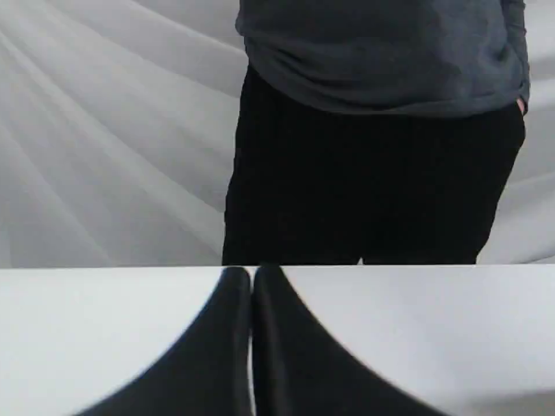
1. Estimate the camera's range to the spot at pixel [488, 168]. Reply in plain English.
Depth: 73.4 centimeters.
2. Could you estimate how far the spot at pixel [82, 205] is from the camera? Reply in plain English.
The spot at pixel [82, 205] sits about 121.9 centimeters away.
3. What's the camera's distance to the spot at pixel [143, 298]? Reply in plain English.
Somewhere near 63.3 centimeters.
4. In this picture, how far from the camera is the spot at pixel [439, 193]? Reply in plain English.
The camera is 72.9 centimeters from the spot at pixel [439, 193].
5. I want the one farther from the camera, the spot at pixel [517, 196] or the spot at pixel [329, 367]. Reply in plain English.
The spot at pixel [517, 196] is further.
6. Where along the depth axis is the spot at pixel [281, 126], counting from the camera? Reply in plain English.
The depth is 69.9 centimeters.
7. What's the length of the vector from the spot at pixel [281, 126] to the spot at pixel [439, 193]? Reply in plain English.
About 23.4 centimeters.
